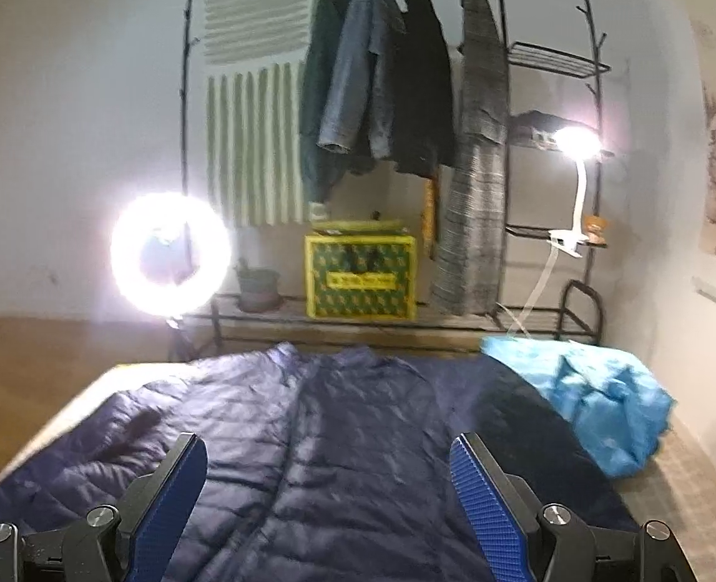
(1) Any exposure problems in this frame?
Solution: Yes, the two lamps are blown out to white.
(2) If I'm looking through this camera, how far away is the crumpled light-blue garment at x=592, y=401?
Solution: roughly 0.450 m
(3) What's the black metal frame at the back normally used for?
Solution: It's a rack for hanging clothes and storing items on its shelves.
(4) So how far is the crumpled light-blue garment at x=592, y=401 from point x=611, y=509?
Solution: roughly 0.158 m
(5) Point x=620, y=172 or point x=611, y=509, farther from camera?
Solution: point x=620, y=172
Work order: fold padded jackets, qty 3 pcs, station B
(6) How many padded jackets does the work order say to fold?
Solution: 3 pcs
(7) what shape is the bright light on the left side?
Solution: a round ring
